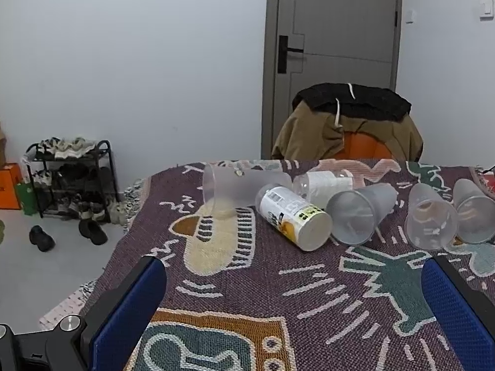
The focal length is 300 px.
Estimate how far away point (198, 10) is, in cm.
159.2
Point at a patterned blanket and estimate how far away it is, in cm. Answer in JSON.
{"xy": [271, 354], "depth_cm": 26.1}
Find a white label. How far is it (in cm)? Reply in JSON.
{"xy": [285, 209], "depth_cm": 44.4}
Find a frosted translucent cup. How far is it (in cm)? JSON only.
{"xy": [357, 212], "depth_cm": 44.3}
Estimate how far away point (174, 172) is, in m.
0.657
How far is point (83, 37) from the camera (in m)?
1.483
